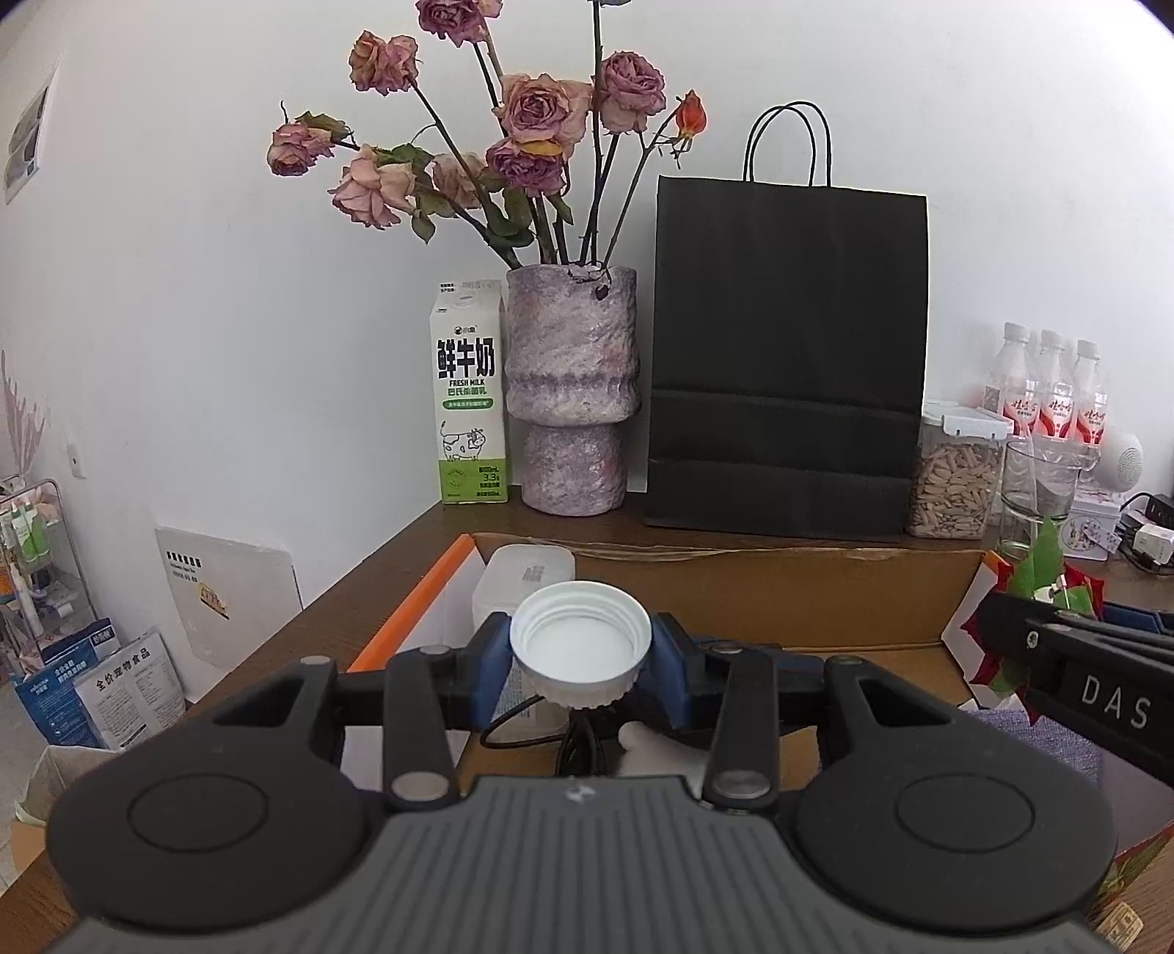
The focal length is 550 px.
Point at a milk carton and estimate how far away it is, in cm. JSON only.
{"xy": [469, 397], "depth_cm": 54.8}
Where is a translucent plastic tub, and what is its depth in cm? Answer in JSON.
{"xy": [529, 572], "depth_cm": 25.5}
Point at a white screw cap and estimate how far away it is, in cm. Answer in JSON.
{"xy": [582, 639], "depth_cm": 14.0}
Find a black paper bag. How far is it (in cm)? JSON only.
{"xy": [785, 351], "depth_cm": 45.6}
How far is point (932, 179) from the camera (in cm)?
44.7
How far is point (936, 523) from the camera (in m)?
0.467
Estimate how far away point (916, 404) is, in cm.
42.7
